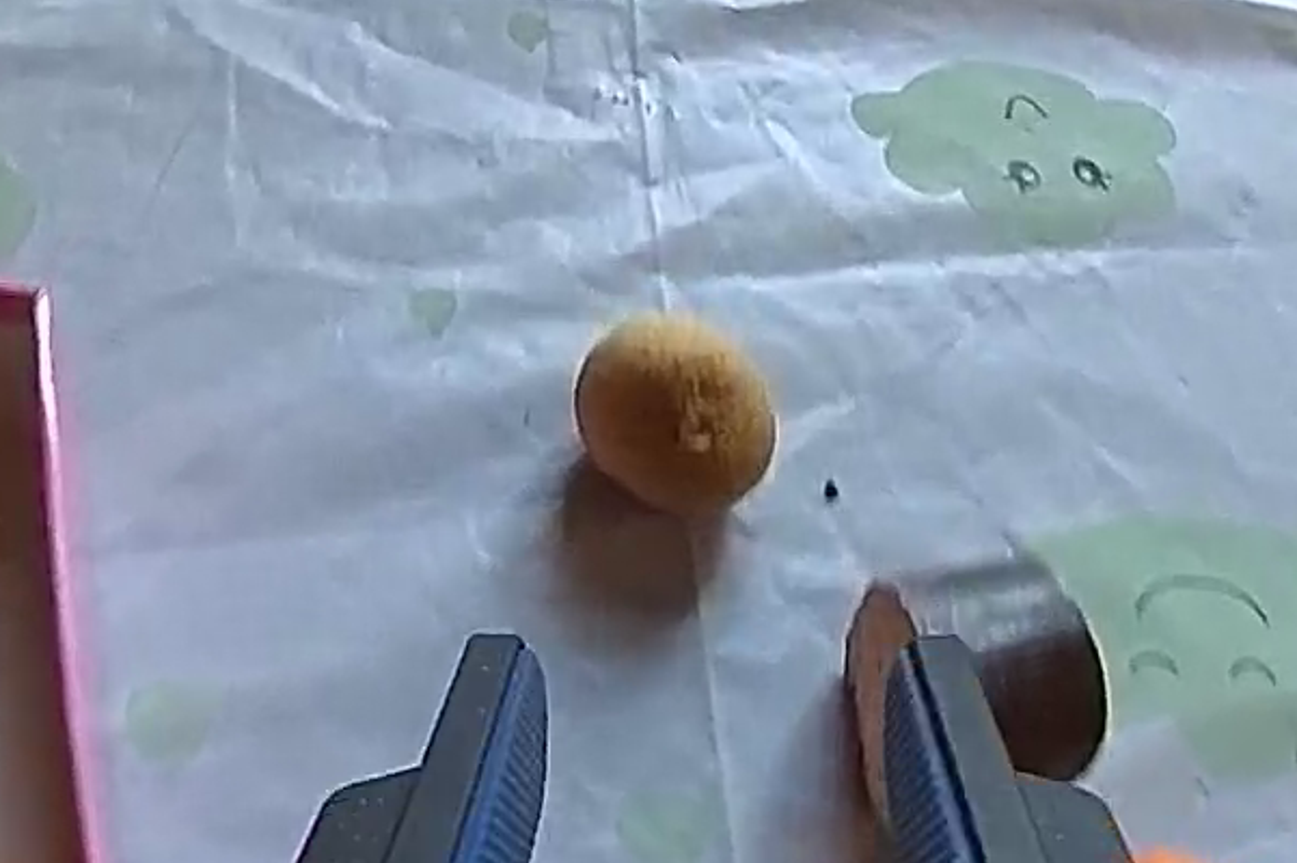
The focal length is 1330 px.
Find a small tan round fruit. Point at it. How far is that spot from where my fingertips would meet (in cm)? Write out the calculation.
Where the fingertips would meet: at (709, 666), depth ~ 13.1 cm
Small tan round fruit: at (674, 415), depth ~ 17.6 cm
Ahead = object depth - fingertip depth = 17.6 - 13.1 = 4.5 cm
Right of the fingertips ~ -0.5 cm
Down from the fingertips ~ -2.2 cm
Straight-line distance = sqrt(ahead**2 + right**2 + down**2) = sqrt(4.5**2 + (-0.5)**2 + (-2.2)**2) = 5.0 cm
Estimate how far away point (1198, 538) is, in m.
0.20
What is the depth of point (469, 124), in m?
0.22
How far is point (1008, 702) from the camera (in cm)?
15.2
